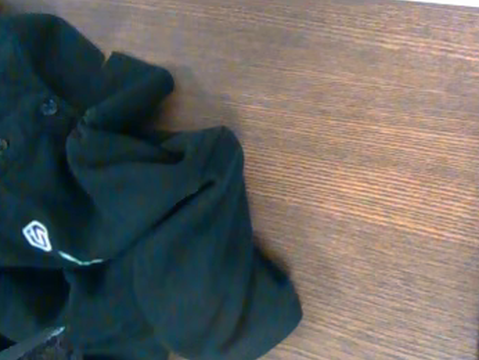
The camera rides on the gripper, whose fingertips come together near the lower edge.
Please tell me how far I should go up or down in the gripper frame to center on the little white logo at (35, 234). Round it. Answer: Move the gripper 0.08 metres down.
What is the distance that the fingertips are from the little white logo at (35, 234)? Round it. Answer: The gap is 0.26 metres.
